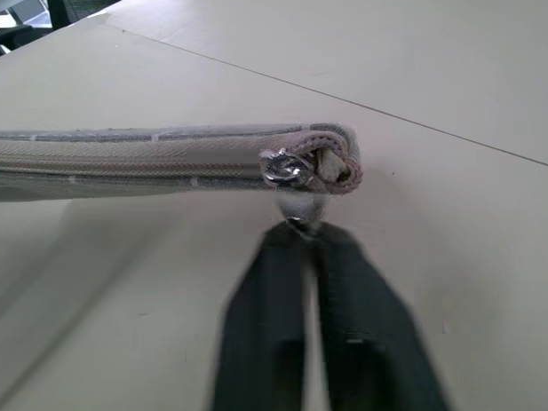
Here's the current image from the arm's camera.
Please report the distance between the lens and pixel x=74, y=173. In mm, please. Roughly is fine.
96 mm
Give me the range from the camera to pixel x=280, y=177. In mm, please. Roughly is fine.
81 mm
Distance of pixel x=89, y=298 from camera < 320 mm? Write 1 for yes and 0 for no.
1
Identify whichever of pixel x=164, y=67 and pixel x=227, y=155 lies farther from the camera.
pixel x=164, y=67
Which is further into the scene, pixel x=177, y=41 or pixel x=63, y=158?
pixel x=177, y=41
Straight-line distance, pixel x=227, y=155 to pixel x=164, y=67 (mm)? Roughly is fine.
329 mm
